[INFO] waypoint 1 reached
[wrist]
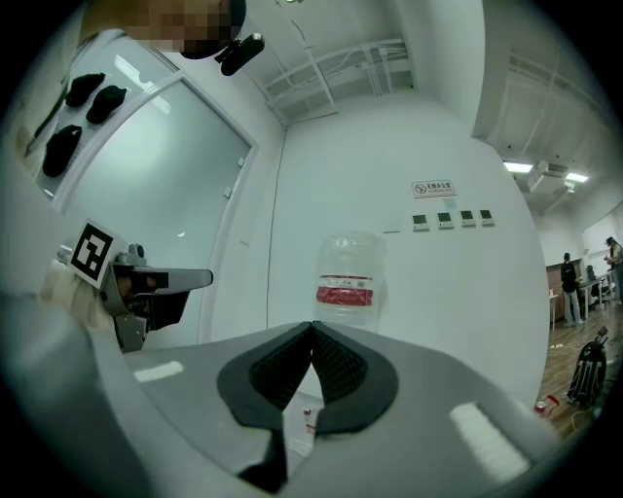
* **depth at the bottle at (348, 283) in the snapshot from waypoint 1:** 0.50 meters
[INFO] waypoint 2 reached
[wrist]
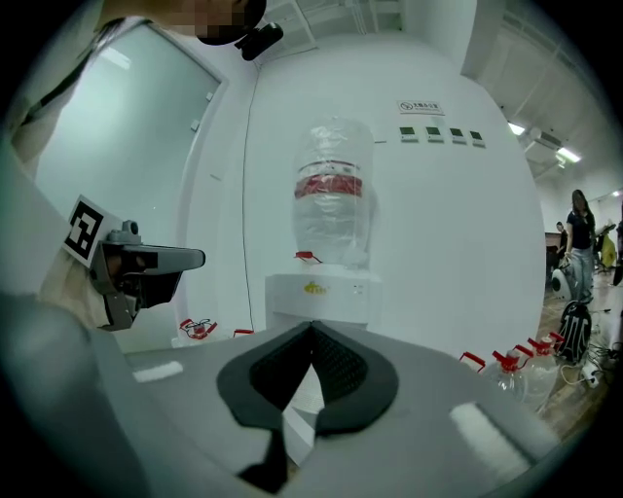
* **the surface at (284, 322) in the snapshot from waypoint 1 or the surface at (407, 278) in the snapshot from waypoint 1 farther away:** the surface at (284, 322) in the snapshot from waypoint 1
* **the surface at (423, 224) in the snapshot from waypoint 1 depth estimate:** 0.66 meters
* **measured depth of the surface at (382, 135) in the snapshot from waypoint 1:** 0.97 meters
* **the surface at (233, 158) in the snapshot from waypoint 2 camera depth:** 0.90 meters
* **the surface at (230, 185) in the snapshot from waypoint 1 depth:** 1.05 meters
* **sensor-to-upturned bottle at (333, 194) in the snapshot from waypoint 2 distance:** 0.39 meters
